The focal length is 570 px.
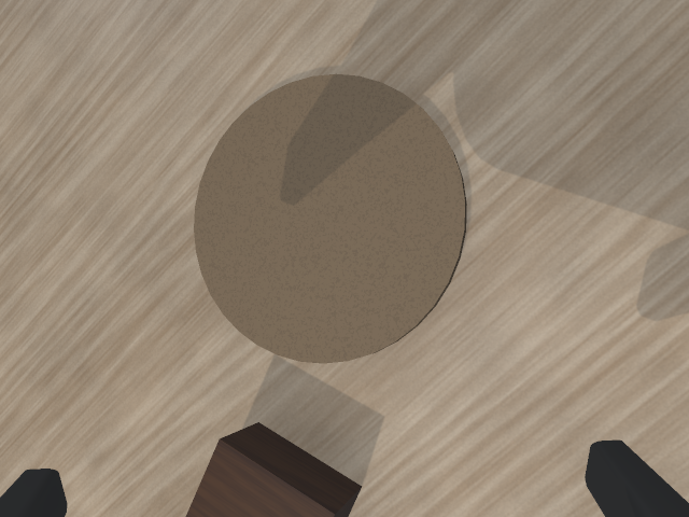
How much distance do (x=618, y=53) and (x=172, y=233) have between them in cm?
15.3

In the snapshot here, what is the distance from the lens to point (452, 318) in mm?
169

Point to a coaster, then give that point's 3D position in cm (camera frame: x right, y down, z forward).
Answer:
[329,219], at (-0.5, -1.2, 17.9)

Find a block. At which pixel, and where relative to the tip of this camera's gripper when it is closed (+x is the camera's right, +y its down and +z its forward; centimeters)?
[269,480], offset (-1.8, 1.8, 4.2)

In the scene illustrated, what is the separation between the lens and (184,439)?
0.643 feet

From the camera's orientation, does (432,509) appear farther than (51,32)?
No

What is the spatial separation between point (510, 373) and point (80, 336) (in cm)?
15.7

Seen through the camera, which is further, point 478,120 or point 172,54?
point 172,54

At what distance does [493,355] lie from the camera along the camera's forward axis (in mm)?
164

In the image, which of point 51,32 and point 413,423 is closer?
point 413,423

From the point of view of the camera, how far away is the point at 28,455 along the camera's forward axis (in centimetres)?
21.8

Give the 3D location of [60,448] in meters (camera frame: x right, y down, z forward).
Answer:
(-0.107, 0.072, 0.213)

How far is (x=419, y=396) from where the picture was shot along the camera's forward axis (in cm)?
17.0

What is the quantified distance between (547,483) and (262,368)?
92 millimetres

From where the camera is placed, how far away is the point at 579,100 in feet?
0.53

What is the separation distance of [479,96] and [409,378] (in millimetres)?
88

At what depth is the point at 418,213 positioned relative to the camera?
170mm

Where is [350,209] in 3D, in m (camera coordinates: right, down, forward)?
(0.002, -0.015, 0.177)

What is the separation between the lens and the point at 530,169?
0.16 metres
